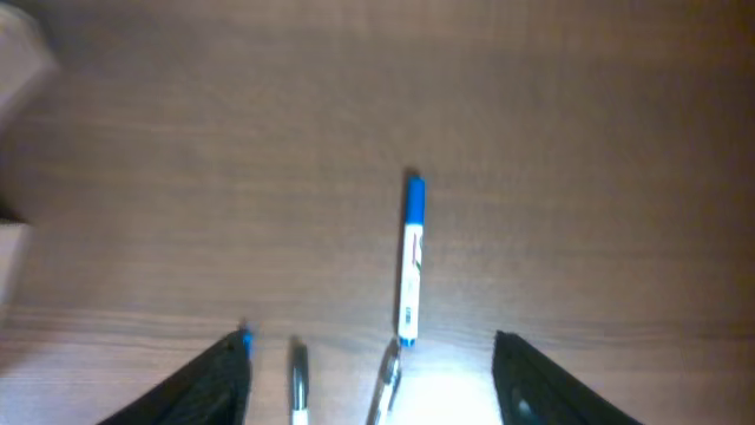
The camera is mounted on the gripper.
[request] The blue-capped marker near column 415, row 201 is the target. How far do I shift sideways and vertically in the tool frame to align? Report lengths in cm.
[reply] right 3.3 cm, down 5.5 cm
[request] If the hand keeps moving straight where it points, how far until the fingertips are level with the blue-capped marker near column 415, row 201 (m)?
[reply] 0.224 m
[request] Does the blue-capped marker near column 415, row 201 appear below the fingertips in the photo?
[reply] no
